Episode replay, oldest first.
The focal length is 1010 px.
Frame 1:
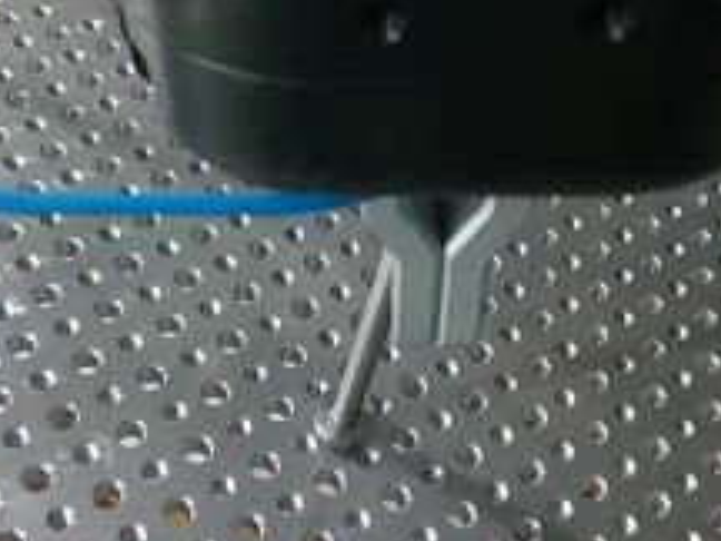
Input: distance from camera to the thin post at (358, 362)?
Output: 0.279 metres
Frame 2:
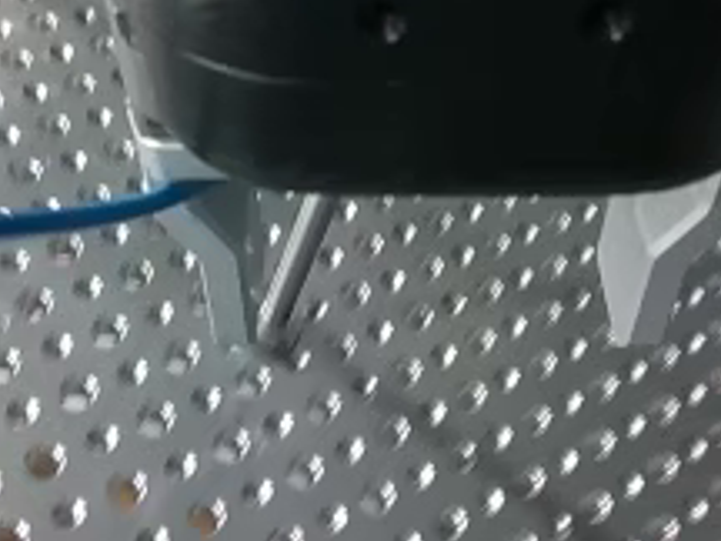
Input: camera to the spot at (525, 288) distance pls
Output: 0.318 metres
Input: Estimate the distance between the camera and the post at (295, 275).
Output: 0.259 metres
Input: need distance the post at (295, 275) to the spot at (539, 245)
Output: 0.104 metres
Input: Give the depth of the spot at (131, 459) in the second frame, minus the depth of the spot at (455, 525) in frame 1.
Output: -0.054 metres
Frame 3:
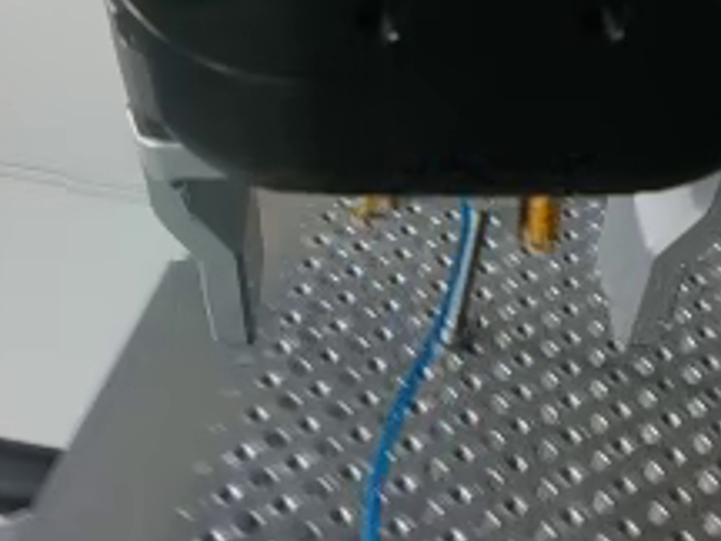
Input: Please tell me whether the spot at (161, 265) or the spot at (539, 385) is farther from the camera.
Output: The spot at (161, 265)
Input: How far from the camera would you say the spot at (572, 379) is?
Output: 0.422 metres
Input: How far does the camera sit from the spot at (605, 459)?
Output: 0.390 metres
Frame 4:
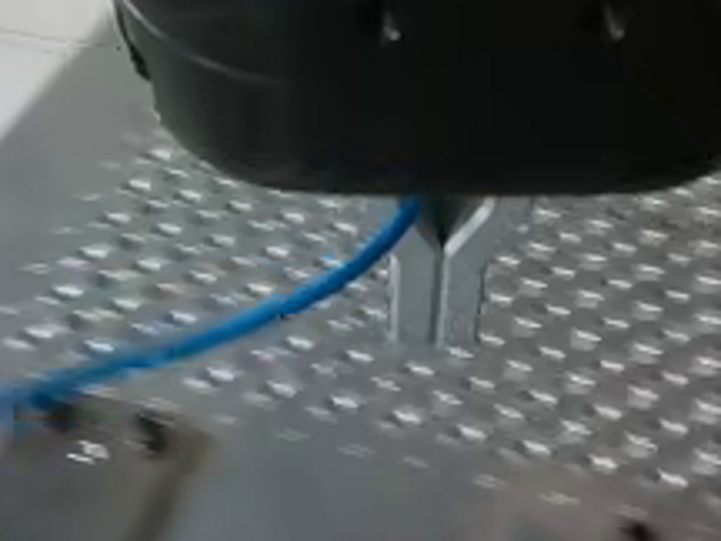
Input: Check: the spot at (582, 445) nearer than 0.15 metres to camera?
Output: No
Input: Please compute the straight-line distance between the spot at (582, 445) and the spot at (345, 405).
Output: 0.072 metres
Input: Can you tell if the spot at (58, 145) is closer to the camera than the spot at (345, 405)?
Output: No
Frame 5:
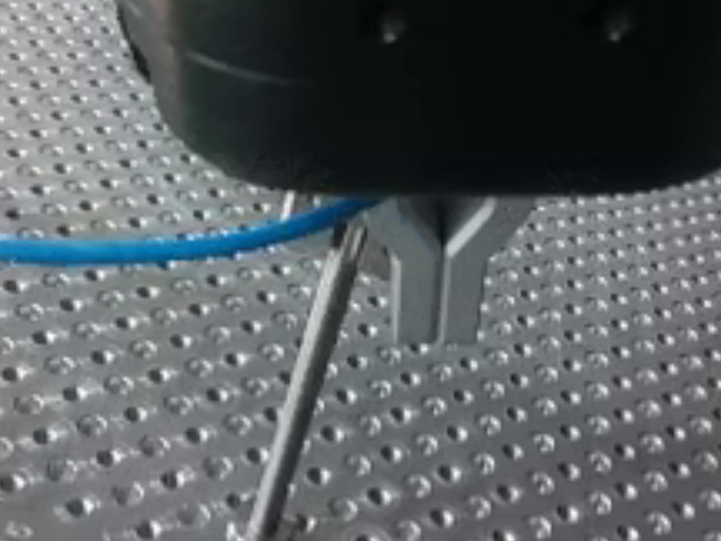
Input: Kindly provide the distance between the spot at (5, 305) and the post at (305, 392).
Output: 0.137 metres
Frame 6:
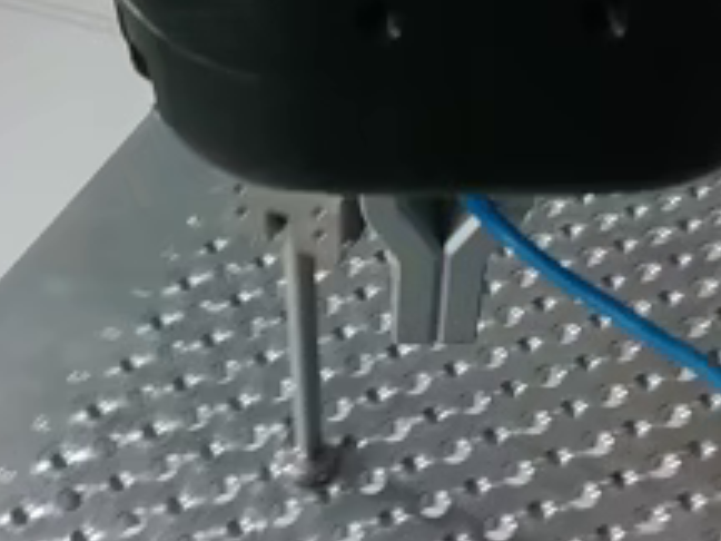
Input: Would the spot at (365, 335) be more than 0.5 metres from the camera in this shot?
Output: No
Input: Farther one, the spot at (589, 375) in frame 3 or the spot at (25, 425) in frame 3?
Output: The spot at (25, 425) in frame 3
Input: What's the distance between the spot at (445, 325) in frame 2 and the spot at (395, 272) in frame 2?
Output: 0.022 metres
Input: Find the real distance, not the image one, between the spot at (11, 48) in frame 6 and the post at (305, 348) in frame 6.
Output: 1.506 metres
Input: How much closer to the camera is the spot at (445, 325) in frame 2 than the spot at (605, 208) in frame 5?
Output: 0.215 metres
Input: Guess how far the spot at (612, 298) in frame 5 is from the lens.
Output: 0.449 metres
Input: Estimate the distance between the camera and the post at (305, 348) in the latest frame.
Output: 0.267 metres
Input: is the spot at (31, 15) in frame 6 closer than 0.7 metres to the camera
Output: No
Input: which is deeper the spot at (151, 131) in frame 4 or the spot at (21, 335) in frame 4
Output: The spot at (151, 131) in frame 4
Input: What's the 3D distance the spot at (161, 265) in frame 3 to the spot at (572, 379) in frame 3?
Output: 1.218 metres
